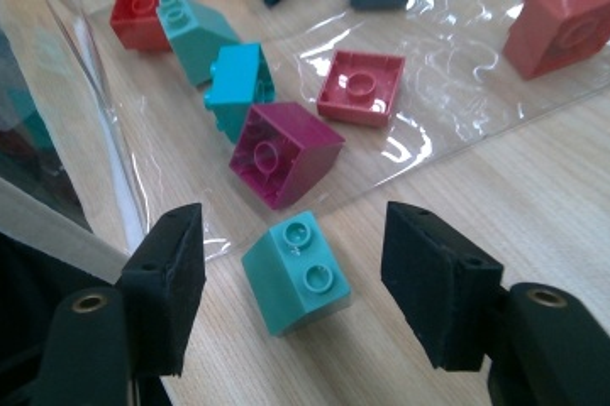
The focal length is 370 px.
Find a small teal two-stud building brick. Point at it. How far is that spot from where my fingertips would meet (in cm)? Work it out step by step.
Where the fingertips would meet: pixel (292, 224), depth: about 11.2 cm
Small teal two-stud building brick: pixel (295, 273), depth: about 12.0 cm
Forward = object depth - fingertip depth = 12.0 - 11.2 = 0.8 cm
Right of the fingertips: about 0.2 cm
Down from the fingertips: about 1.6 cm
Total distance = sqrt(forward^2 + right^2 + down^2) = sqrt(0.8^2 + 0.2^2 + 1.6^2) = 1.8 cm
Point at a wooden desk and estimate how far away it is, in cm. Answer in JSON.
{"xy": [515, 195], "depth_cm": 14.2}
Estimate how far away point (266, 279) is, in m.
0.130
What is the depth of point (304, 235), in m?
0.124
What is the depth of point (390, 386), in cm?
12.6
